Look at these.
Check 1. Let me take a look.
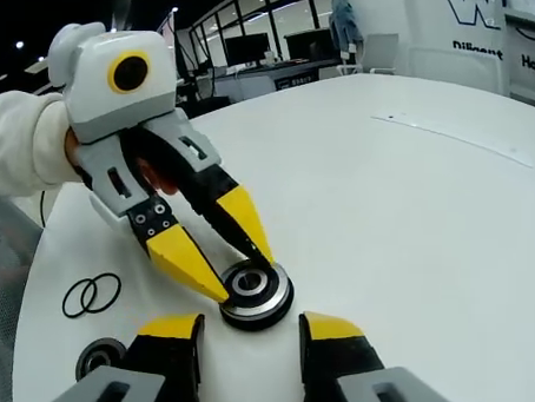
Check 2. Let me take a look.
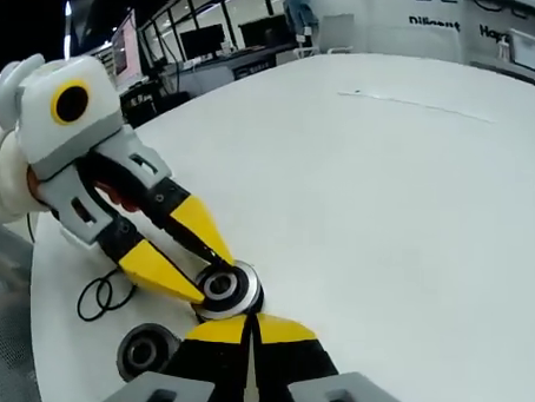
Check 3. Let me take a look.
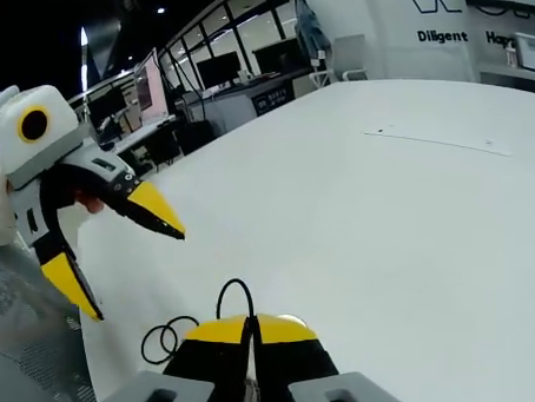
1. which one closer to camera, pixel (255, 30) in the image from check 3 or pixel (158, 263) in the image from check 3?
pixel (158, 263) in the image from check 3
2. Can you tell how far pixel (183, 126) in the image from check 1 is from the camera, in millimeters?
approx. 165 millimeters
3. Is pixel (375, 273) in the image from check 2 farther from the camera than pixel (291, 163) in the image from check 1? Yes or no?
no
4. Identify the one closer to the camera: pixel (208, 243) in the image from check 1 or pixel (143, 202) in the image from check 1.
pixel (143, 202) in the image from check 1
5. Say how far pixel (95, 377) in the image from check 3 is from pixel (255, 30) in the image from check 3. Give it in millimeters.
approx. 4461 millimeters
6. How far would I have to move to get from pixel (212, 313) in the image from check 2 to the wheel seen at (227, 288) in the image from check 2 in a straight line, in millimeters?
approx. 17 millimeters
